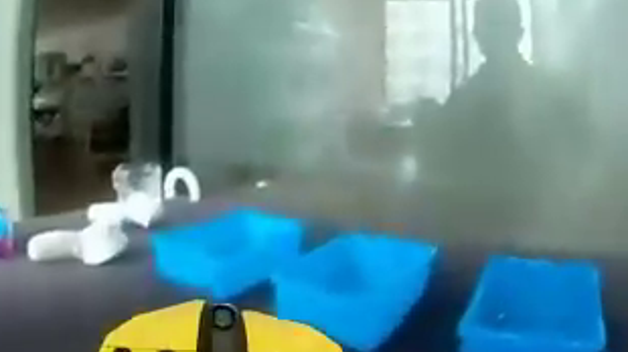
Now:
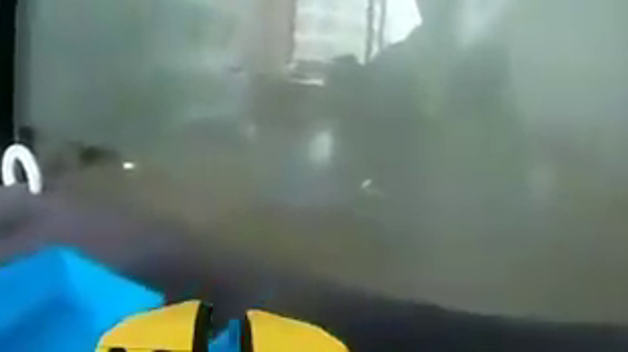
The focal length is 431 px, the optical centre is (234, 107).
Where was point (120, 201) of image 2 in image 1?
[260, 201]
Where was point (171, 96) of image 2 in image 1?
[297, 124]
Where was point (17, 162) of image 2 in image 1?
[178, 180]
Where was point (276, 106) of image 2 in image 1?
[366, 124]
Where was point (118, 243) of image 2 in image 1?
hidden
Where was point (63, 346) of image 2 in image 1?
[246, 260]
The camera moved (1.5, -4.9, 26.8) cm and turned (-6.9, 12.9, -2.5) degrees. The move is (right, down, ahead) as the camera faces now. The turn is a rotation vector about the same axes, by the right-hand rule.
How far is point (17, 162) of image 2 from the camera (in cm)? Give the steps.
Match in image 1: (178, 180)
Lens distortion: too large to triangulate
Depth by eye: about 62.2 cm
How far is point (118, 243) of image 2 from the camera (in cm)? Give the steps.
Match in image 1: hidden, so can't triangulate
Depth by eye: about 45.9 cm
